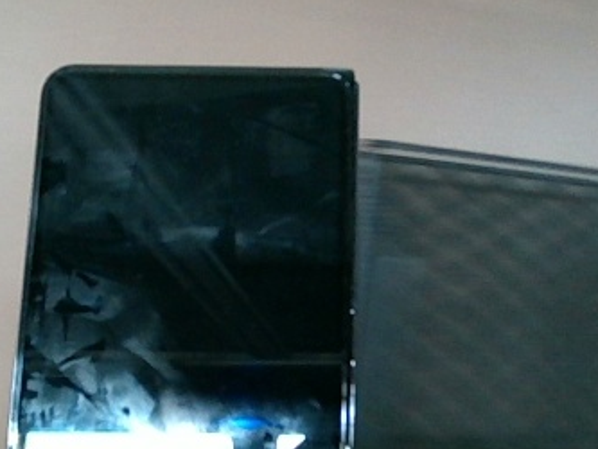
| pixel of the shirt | no shirt in view |
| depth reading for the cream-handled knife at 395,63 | not in this picture |
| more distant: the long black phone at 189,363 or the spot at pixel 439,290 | the spot at pixel 439,290 |
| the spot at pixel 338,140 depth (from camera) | 15.0 centimetres |
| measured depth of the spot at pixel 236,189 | 14.6 centimetres |
